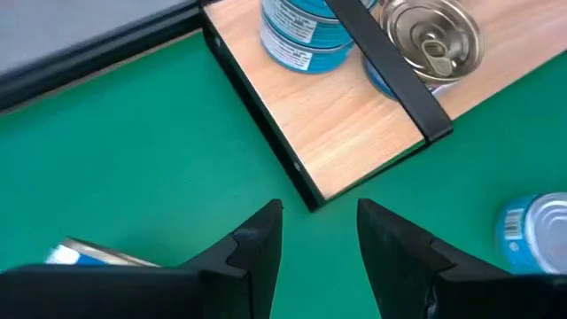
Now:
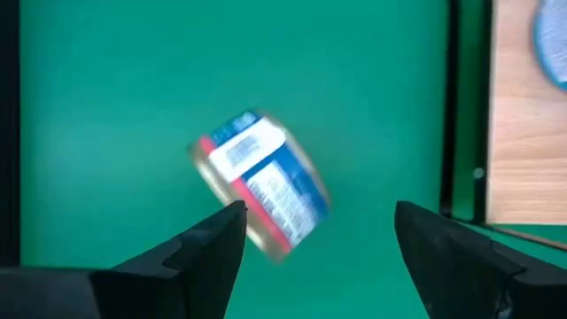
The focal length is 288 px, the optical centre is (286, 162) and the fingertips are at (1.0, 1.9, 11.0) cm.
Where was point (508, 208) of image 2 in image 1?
[334, 178]
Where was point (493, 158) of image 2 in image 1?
[295, 150]
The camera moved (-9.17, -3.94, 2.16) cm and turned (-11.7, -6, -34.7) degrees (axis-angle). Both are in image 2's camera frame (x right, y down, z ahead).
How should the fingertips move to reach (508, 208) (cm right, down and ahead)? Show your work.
Same point in image 1: (334, 178)
Lens distortion: small
Without the rotation = (334, 178) rotated by (11.7, 6, 34.7) degrees = (363, 156)
Disparity in x = 363 − 508 = -145 px
Pixels from centre = 363 − 286 = 77 px
Depth = (focal length × move right − pixels from centre × move ahead) / disparity = (288 × (-9.17) − 77 × 2.16) / (-145) = (-2640.96 − 166.32) / (-145) = -2807.28 / (-145) = 19.4 cm
Right of the camera ≈ 15.2 cm
Down from the camera ≈ 3.2 cm
From the fingertips = (right, down, depth) − fingertips = (15.2, 3.2, 19.4) − (1.0, 1.9, 11.0) = (14.2, 1.3, 8.4) cm
Between the fingers? no
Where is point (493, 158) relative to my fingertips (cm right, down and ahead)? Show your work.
Same point in image 1: (295, 150)
Lens distortion: small
Without the rotation = (295, 150) rotated by (11.7, 6, 34.7) degrees = (347, 110)
Disparity in x = 347 − 493 = -146 px
Pixels from centre = 347 − 286 = 61 px
Depth = (focal length × move right − pixels from centre × move ahead) / disparity = (288 × (-9.17) − 61 × 2.16) / (-146) = (-2640.96 − 131.76) / (-146) = -2772.72 / (-146) = 19.0 cm
Right of the camera = (x − centre x) × depth / focal length = (493 − 286) × 19.0 / 288 = 13.7 cm
Down from the camera = (y − centre y) × depth / focal length = (158 − 162) × 19.0 / 288 = -0.3 cm
From the fingertips = (right, down, depth) − fingertips = (13.7, -0.3, 19.0) − (1.0, 1.9, 11.0) = (12.7, -2.2, 8.0) cm
Between the fingers? no
